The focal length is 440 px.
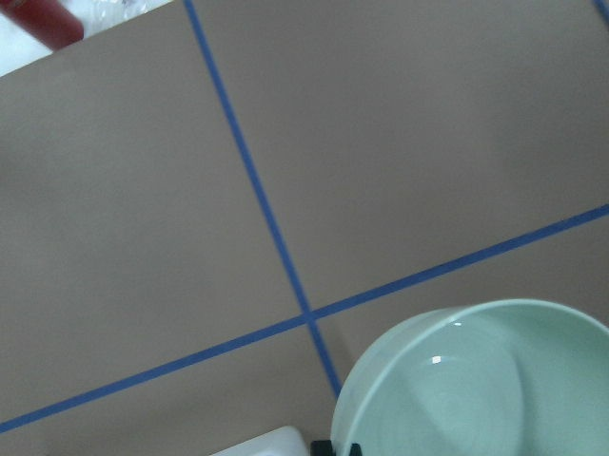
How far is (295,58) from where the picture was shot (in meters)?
0.48

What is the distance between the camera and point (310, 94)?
0.47 m

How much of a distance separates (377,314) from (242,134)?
9.36 inches

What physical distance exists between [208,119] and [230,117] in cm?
2.5

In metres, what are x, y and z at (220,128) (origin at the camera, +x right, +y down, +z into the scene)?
(-0.093, -0.112, 0.484)

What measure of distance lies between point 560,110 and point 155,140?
0.42 m

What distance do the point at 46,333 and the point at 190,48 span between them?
354 mm

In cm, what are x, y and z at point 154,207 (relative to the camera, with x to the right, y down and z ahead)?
(-16.4, -2.5, 48.3)

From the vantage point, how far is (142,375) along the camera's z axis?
0.46 m

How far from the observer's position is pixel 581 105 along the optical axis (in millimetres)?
434

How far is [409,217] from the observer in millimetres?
443

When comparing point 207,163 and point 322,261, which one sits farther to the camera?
point 207,163

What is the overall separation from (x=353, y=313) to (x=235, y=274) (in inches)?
5.04

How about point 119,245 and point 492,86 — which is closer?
point 492,86

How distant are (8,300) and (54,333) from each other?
0.07m

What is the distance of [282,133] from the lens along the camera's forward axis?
0.47 m

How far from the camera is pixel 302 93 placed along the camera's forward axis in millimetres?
476

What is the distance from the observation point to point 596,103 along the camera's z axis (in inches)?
17.01

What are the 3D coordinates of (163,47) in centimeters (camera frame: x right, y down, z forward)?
(-16.3, -21.1, 50.7)

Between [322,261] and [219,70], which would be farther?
[219,70]

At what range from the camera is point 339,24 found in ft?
1.58
